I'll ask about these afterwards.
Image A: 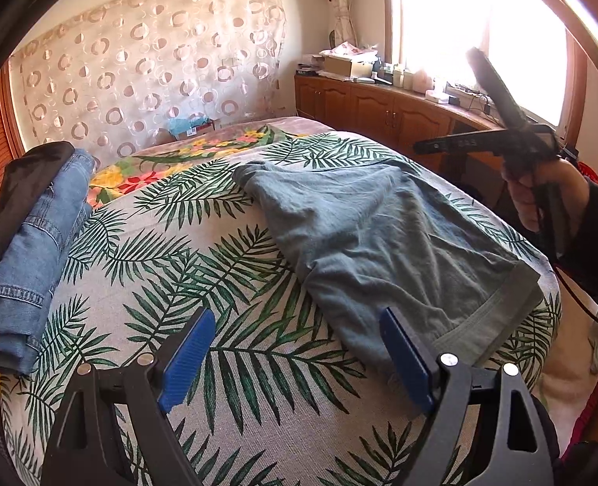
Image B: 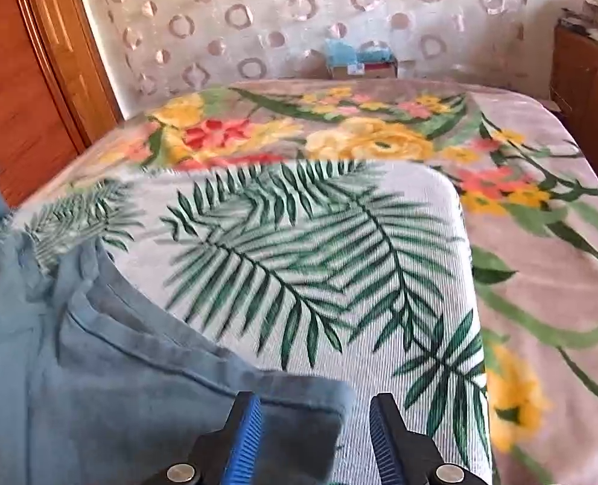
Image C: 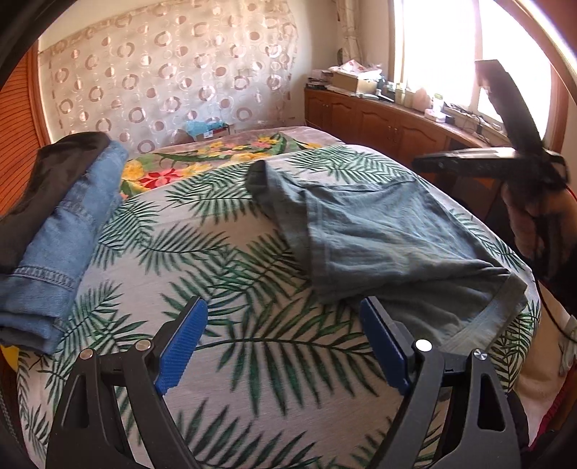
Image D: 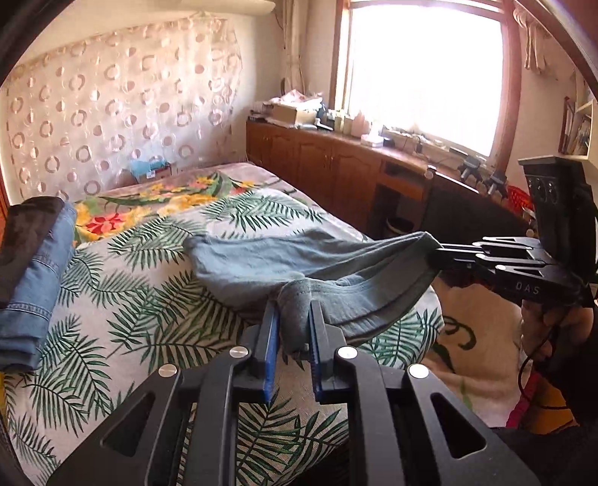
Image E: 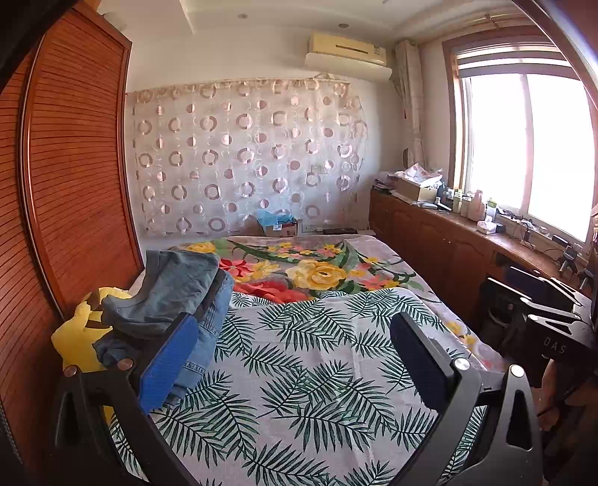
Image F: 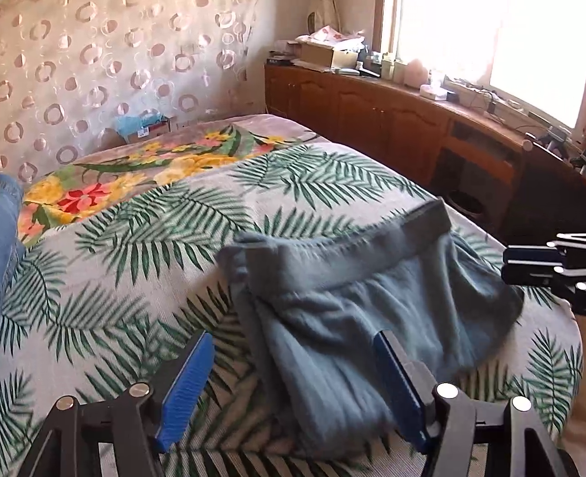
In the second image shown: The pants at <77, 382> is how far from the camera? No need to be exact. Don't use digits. sixteen centimetres
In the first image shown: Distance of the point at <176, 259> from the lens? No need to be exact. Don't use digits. twenty centimetres
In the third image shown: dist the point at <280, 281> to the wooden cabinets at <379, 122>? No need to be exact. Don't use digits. one hundred fifty-six centimetres
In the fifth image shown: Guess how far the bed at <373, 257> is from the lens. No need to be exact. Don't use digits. one hundred thirty-three centimetres
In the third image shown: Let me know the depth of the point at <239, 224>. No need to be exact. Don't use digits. twenty-four centimetres
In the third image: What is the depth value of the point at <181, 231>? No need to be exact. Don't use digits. twenty-four centimetres
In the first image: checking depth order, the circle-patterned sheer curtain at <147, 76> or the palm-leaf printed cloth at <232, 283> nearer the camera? the palm-leaf printed cloth
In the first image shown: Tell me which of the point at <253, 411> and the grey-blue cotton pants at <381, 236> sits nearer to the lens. the point at <253, 411>
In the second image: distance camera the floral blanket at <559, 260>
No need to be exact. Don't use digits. fifty-one centimetres
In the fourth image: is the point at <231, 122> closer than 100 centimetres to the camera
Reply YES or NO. NO
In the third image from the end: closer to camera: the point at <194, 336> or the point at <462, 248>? the point at <462, 248>
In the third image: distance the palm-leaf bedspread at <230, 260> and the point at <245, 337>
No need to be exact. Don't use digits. eight centimetres
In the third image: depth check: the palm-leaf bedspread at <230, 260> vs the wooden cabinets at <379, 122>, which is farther the wooden cabinets
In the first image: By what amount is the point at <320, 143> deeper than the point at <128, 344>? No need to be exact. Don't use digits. twenty-six centimetres
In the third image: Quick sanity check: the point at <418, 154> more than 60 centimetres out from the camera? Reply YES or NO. YES
